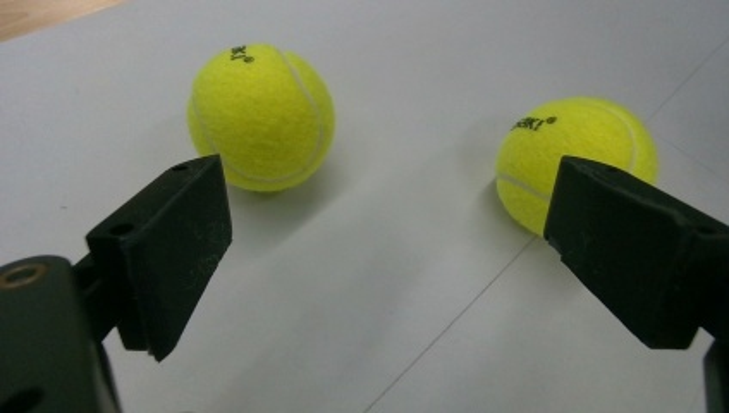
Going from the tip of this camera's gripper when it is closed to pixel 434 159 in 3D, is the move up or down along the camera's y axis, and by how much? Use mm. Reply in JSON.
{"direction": "up", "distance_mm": 23}

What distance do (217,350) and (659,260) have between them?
15.2cm

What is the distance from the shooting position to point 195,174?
82 mm

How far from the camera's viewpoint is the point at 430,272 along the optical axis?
0.590ft

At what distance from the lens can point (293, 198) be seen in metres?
0.194

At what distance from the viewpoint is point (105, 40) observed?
0.797 ft

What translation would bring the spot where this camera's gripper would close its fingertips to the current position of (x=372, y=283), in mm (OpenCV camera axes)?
(-1, 40, 67)

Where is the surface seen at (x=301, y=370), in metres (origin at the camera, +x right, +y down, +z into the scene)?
(-0.026, 0.067, 0.153)

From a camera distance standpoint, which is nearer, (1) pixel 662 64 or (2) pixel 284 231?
(2) pixel 284 231

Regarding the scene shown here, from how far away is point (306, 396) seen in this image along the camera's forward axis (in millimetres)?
149

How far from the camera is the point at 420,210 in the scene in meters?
0.197

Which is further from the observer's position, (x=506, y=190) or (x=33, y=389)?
(x=506, y=190)

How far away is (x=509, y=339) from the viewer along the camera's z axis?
0.166 m

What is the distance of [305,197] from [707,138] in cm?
26.6

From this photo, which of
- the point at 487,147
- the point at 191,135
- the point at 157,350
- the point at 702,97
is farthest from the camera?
the point at 702,97

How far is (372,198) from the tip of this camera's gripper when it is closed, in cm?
9.1

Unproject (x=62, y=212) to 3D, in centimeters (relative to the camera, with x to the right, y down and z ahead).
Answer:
(-14.6, 0.3, 17.9)

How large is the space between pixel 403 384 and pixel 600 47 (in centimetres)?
28.8

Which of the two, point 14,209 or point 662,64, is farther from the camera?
point 662,64

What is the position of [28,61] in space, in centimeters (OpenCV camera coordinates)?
(-20.6, -8.9, 22.8)

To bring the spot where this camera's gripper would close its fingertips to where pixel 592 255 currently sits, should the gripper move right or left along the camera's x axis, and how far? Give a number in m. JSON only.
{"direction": "right", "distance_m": 0.046}

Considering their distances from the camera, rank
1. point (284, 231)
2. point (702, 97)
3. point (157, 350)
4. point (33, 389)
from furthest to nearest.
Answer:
point (702, 97) > point (284, 231) > point (157, 350) > point (33, 389)

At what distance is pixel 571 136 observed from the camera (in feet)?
0.489

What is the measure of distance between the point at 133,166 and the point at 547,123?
20.4 cm

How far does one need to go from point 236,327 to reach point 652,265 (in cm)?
14.7

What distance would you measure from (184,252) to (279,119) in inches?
3.24

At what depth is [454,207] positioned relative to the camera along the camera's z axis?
0.200 meters
